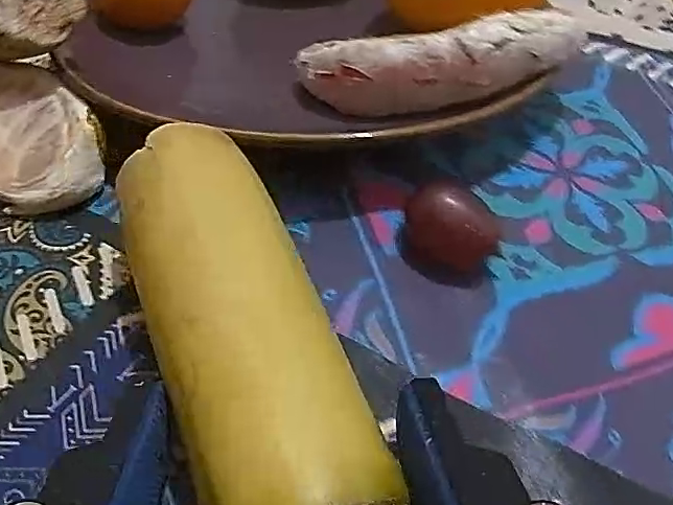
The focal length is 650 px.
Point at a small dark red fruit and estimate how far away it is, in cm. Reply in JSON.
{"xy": [450, 229], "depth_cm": 15.5}
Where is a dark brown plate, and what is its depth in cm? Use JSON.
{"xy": [224, 68], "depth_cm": 22.5}
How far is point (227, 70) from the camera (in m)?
0.22
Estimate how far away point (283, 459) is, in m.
0.10
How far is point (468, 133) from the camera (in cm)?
20.3
